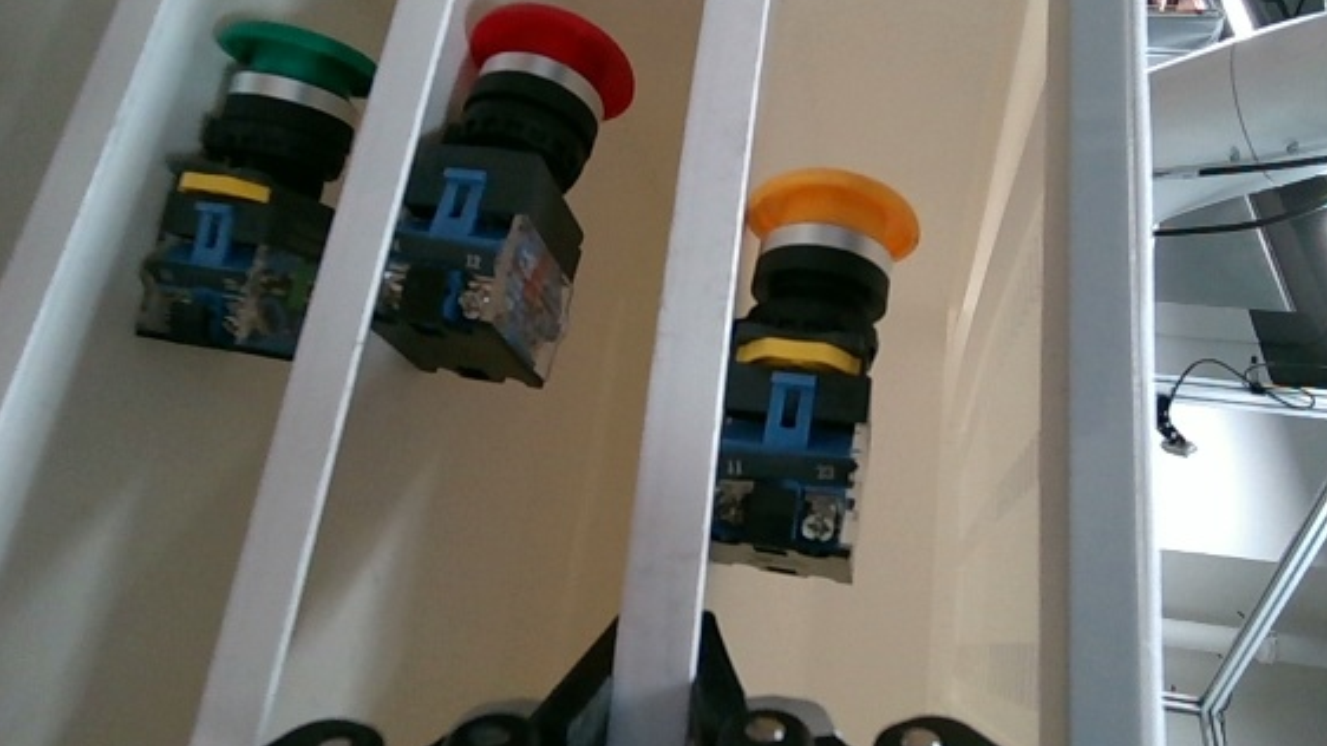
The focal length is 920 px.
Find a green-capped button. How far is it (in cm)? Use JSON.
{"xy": [265, 201], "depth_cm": 20.2}
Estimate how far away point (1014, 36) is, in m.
0.23
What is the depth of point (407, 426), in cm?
18.4
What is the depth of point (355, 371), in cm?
16.1
